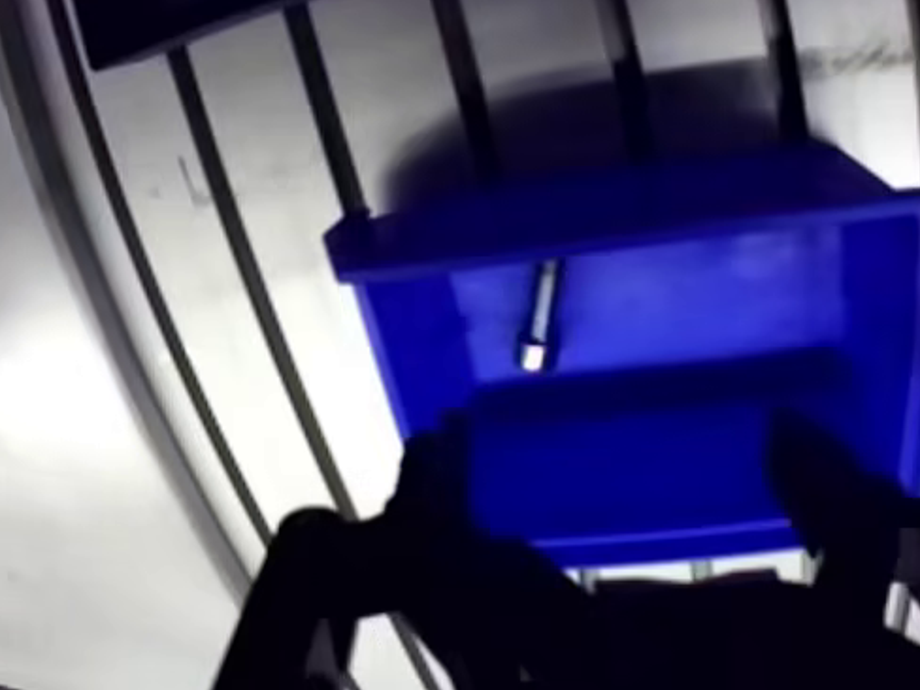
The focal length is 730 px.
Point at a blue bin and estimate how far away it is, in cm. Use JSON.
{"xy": [751, 304], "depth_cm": 23.8}
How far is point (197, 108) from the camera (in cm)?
24.1
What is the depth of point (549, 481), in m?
0.23
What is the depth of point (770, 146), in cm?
21.1
